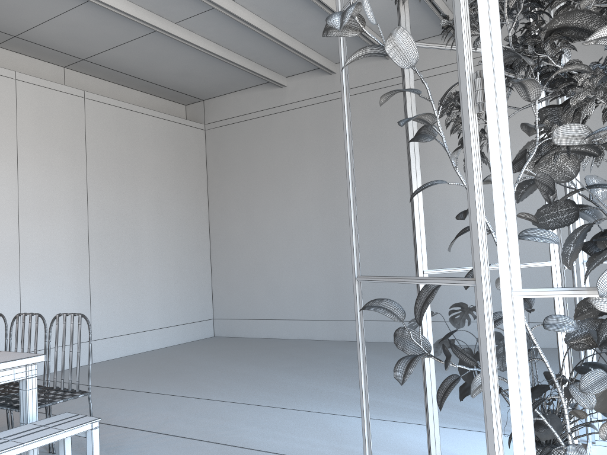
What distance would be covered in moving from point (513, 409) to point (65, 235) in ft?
22.7

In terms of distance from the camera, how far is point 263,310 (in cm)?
888

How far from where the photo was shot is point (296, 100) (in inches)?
340

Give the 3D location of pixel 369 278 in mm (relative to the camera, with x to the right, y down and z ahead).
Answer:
(250, 192, 1991)

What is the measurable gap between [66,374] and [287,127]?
16.1 feet

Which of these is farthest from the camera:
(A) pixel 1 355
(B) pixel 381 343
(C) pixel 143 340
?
(C) pixel 143 340

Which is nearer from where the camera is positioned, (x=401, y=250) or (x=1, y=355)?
(x=1, y=355)

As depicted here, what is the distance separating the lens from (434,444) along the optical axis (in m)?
2.39

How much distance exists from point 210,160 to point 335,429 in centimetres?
661

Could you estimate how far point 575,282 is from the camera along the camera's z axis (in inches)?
131

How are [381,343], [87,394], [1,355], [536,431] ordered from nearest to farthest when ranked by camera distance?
1. [536,431]
2. [1,355]
3. [87,394]
4. [381,343]

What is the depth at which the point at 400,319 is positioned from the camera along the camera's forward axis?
175cm

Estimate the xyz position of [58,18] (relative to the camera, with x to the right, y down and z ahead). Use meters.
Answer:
(-2.93, -2.51, 6.31)

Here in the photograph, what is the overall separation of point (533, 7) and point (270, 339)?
7048 millimetres

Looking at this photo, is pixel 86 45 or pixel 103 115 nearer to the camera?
pixel 86 45

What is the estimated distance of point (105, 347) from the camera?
7.48 meters

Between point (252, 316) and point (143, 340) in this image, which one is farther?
point (252, 316)

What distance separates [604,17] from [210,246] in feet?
26.5

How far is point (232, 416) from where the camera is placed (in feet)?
14.2

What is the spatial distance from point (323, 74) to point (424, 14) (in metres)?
2.06

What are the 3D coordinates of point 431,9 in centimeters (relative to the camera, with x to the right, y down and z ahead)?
(153, -261, 628)

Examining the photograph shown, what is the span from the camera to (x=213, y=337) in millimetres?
9245

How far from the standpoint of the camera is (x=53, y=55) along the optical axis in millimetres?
7387
